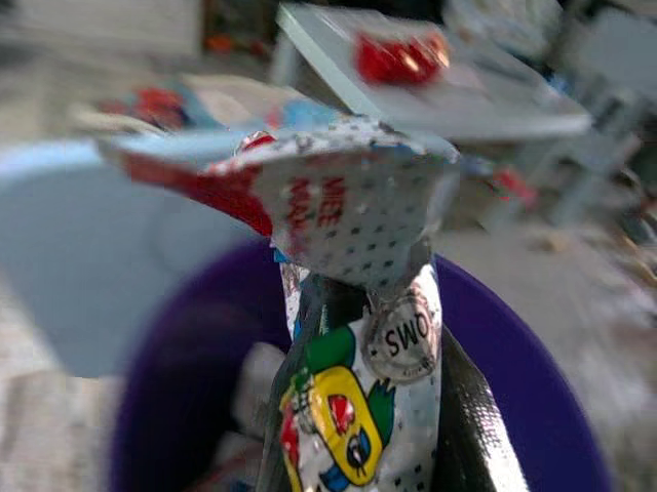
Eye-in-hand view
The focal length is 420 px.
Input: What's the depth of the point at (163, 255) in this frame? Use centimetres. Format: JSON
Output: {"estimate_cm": 30.2}
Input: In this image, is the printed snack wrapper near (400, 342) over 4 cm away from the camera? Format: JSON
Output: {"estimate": true}
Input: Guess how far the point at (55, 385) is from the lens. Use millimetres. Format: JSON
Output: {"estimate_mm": 763}
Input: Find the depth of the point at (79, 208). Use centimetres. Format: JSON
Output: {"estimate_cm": 25.4}
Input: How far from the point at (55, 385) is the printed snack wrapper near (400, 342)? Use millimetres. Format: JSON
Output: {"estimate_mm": 906}
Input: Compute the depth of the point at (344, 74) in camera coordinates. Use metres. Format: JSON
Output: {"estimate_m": 0.860}
